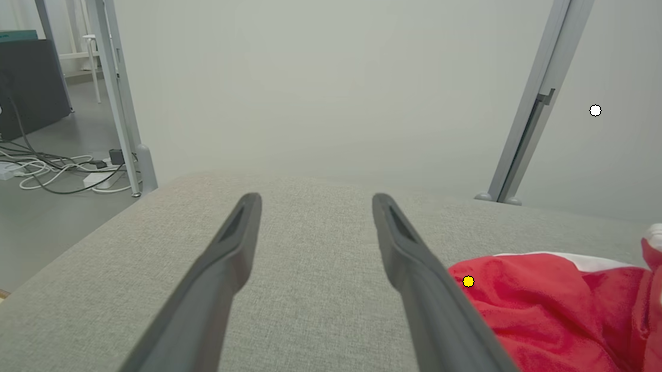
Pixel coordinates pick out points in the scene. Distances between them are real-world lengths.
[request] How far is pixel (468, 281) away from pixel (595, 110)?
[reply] It comes to 63.4 cm.
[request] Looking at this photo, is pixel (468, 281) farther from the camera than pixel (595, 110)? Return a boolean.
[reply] False
